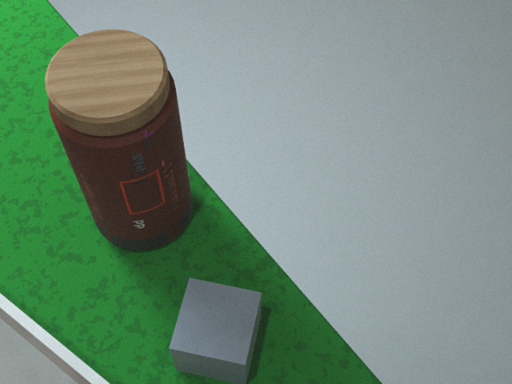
If I'm looking through this camera, how far away is the jar located at <122, 135>? Answer in inches.
13.9
Calculate the distance from the point at <8, 333> to the block located at <216, 331>. Answer in inches.
5.6
Give the 3D distance separating the point at <235, 302> and the jar located at <122, 135>. Answer in inches.
4.7
Tell which is farther away: the point at <214, 75> or the point at <139, 220>.
point at <214, 75>
What distance separates the block located at <216, 331> from the camera? Answer in inches.
15.4
Quick one: depth of the point at <235, 302>? Answer in inches.
15.8
What is the direct line distance between the point at <118, 26> and the point at <214, 75>? Answer in inches.
10.2
What is the direct line distance between the point at <139, 220> and the point at <207, 381>? Answer in inches.
4.3
